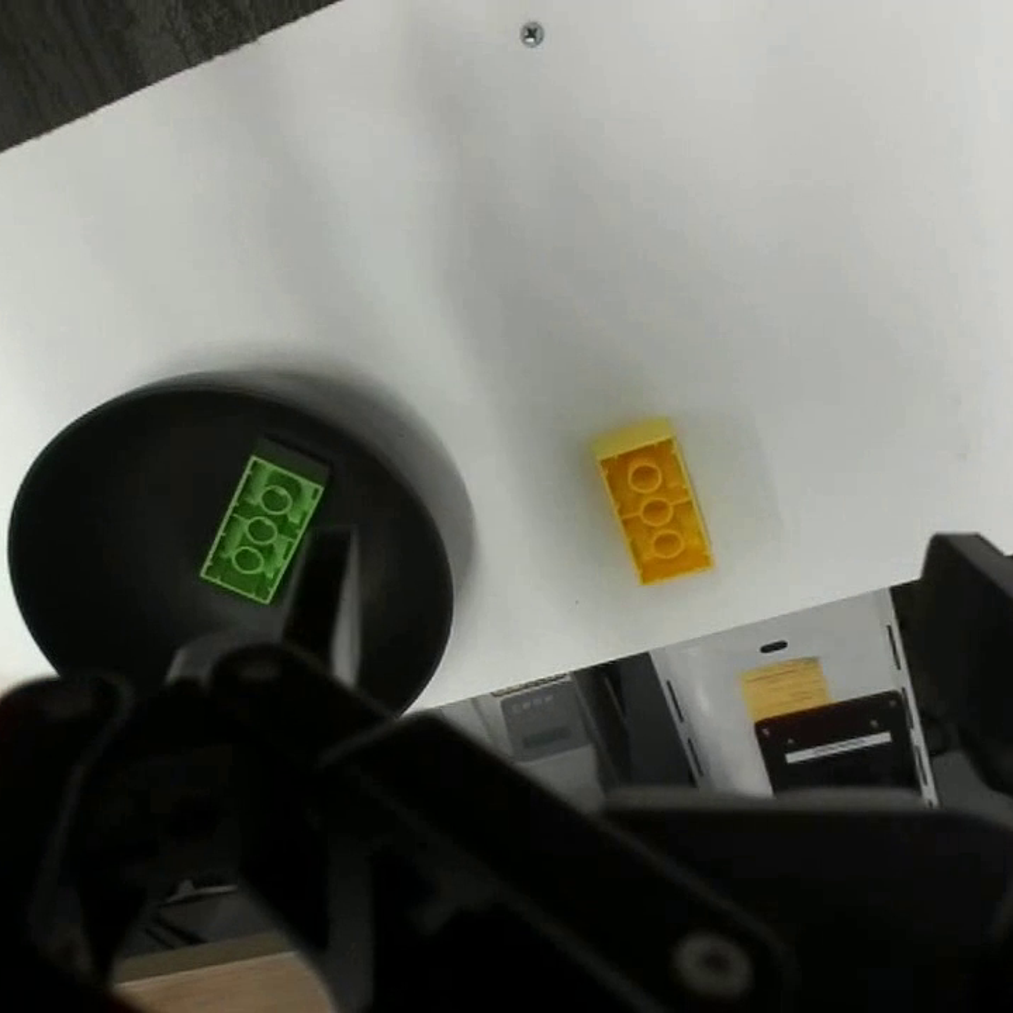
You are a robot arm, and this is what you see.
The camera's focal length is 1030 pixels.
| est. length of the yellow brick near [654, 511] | 6.7 centimeters |
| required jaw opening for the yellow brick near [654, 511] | 3.3 centimeters |
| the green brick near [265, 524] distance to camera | 43.5 centimeters |
